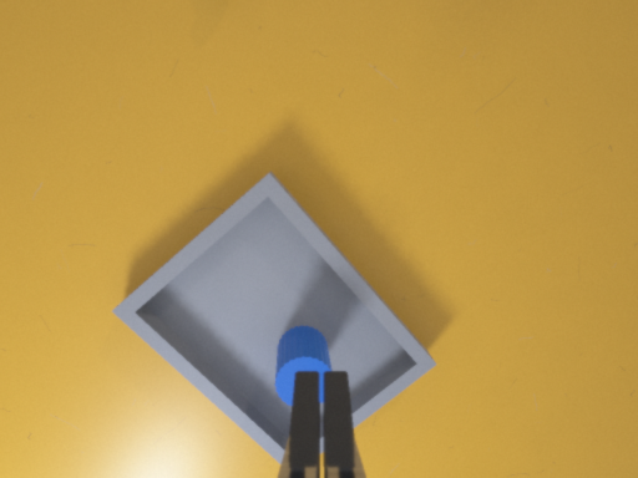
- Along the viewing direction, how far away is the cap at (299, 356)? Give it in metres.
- 0.174 m.
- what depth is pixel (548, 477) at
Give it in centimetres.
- 24.1 cm.
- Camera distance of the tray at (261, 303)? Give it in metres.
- 0.198 m.
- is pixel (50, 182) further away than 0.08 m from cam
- Yes.
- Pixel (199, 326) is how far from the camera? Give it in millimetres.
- 199 mm.
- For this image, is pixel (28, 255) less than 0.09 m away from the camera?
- No.
